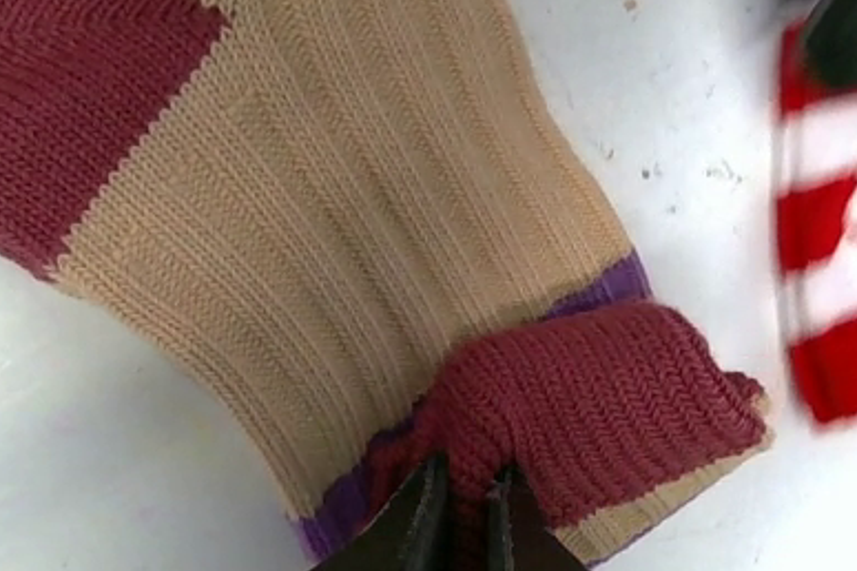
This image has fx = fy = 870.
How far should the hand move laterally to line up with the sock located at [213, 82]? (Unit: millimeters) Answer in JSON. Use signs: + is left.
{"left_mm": 37}
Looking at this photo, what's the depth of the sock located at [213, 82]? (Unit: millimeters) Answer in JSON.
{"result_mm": 125}
